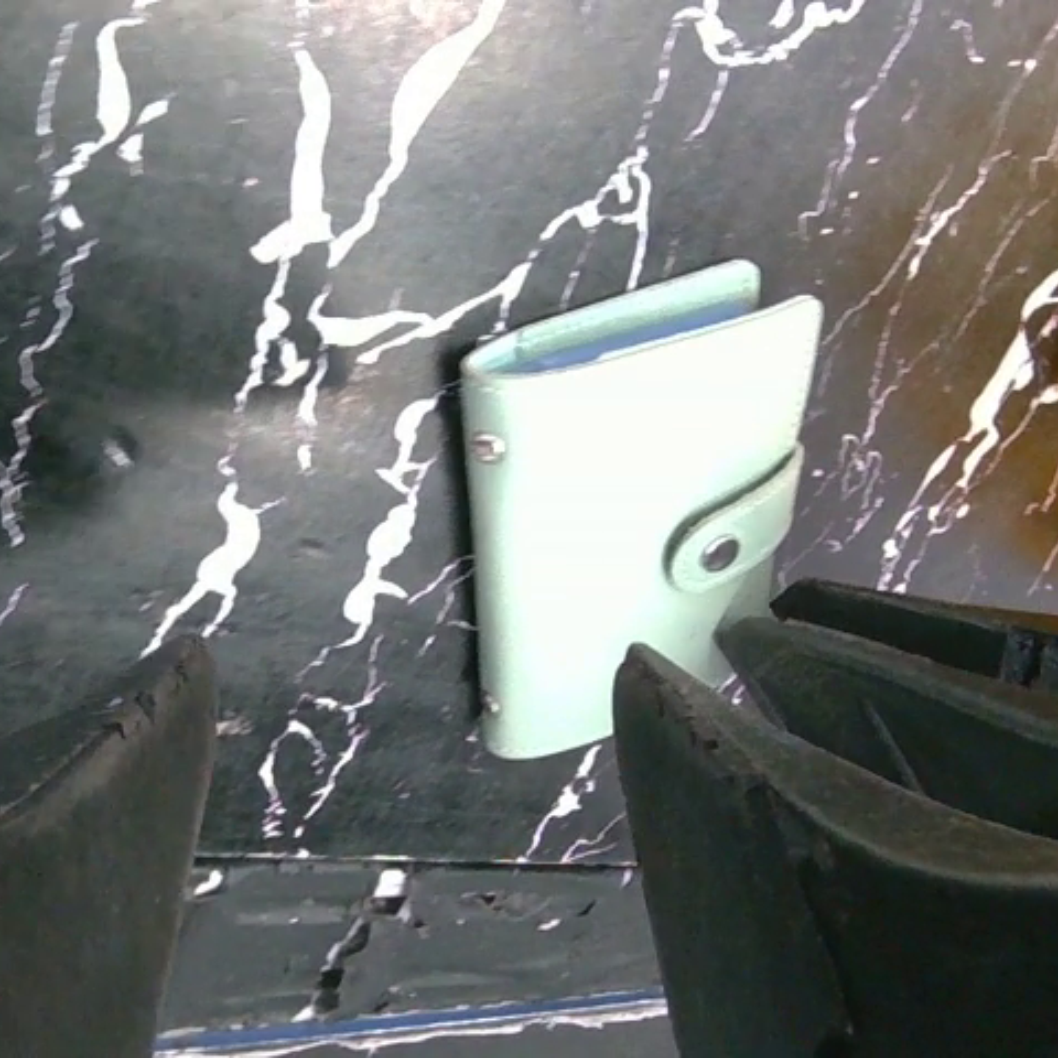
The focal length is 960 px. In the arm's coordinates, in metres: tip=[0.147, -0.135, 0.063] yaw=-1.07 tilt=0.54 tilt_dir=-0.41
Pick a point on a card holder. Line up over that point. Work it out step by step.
Card holder: pixel (633, 402)
Where the gripper would land: (305, 509)
Error right in the picture ≈ 0.065 m
Error up in the picture ≈ 0.017 m
Picture right, in the arm's axes = (cos(yaw), sin(yaw)) = (cos(-1.07), sin(-1.07)) = (0.480, -0.877)
Picture up, in the arm's axes = (-sin(yaw), cos(yaw)) = (0.877, 0.480)
Move = error right · picture right + error up · picture up = 0.065 · (0.480, -0.877) + 0.017 · (0.877, 0.480) = (0.046, -0.049) m
New position = tip + move = (0.147, -0.135) + (0.046, -0.049) = (0.193, -0.184) m
Length of the move = √(0.046² + (-0.049)²) = 0.067 m
Lined up before the move (within 0.02 m)? 0.067 ≥ 0.02, so no
